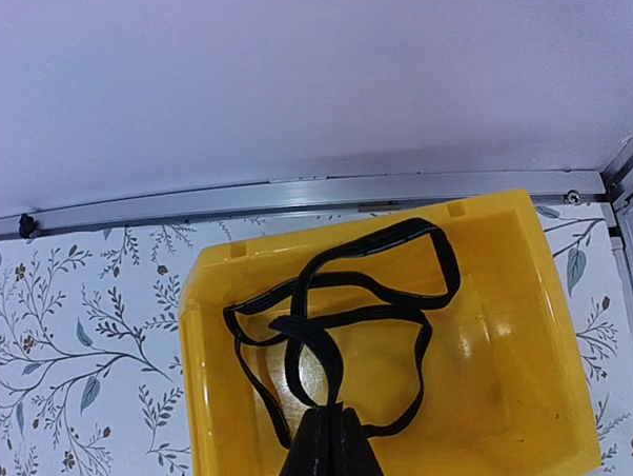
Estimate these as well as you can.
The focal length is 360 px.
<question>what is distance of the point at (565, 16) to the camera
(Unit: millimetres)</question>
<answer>About 120 mm from the camera.</answer>
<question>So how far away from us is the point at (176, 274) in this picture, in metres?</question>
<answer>That's 0.233 m.</answer>
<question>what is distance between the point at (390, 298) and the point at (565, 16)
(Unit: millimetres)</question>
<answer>Best guess: 163 mm.</answer>
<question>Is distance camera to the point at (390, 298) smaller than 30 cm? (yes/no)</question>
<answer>Yes.</answer>
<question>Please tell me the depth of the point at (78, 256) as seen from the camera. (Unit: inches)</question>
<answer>About 10.1 in.</answer>
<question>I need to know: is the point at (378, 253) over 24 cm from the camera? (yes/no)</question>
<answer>No.</answer>
